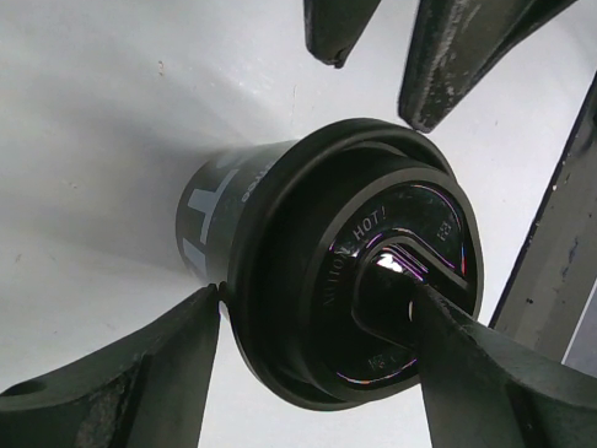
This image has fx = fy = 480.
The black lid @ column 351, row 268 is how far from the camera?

13.1 centimeters

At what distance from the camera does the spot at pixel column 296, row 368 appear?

13.3 centimeters

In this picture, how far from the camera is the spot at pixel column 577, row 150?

36.7 centimeters

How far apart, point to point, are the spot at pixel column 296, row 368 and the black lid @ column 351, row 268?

3.2 centimeters

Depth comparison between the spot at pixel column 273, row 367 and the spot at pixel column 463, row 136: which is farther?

The spot at pixel column 463, row 136

